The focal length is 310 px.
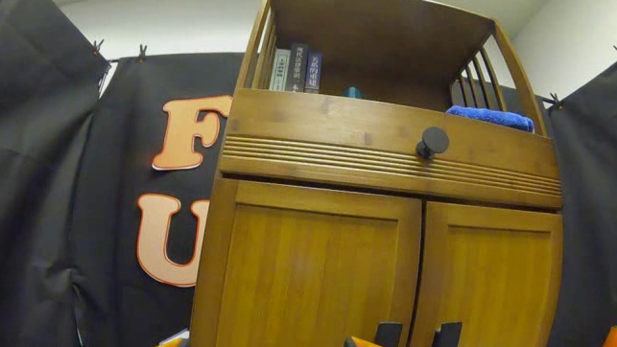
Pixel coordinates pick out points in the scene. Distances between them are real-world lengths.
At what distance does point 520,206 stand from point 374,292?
253 millimetres

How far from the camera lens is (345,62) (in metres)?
0.835

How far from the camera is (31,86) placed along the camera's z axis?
0.604 meters

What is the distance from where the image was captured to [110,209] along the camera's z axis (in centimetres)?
87.6

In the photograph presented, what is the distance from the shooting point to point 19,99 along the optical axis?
1.849 ft

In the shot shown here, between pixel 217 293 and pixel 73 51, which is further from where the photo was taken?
pixel 73 51

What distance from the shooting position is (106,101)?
0.982 meters

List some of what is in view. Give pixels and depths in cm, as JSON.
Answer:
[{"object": "shoe cabinet", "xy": [373, 244], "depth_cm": 33.7}]

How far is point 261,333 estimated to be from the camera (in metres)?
0.294

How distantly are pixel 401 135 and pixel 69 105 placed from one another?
1.064m

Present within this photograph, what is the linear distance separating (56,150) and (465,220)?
110.3 cm

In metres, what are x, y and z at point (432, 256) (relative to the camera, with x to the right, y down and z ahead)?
(0.154, 0.111, 0.342)

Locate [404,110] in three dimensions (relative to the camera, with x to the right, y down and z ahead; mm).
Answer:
(131, -97, 395)

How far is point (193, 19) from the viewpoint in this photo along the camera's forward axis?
54.40 inches

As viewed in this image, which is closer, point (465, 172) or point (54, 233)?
point (465, 172)

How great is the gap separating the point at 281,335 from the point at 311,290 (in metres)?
0.067

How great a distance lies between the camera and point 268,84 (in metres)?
0.629
